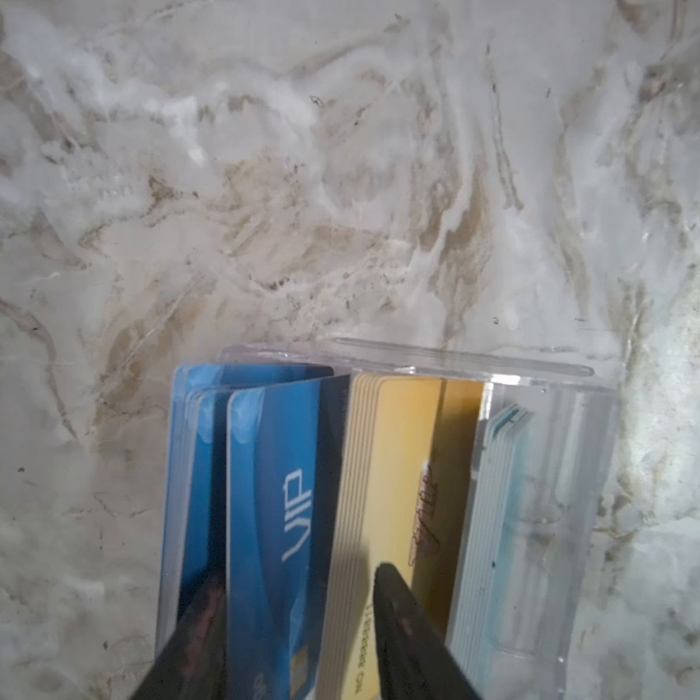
tool-frame planar TCP move to the blue credit card near (283, 421) ... 0 centimeters to the left, then 4 centimeters up
the blue credit card near (283, 421) depth ... 9 centimeters
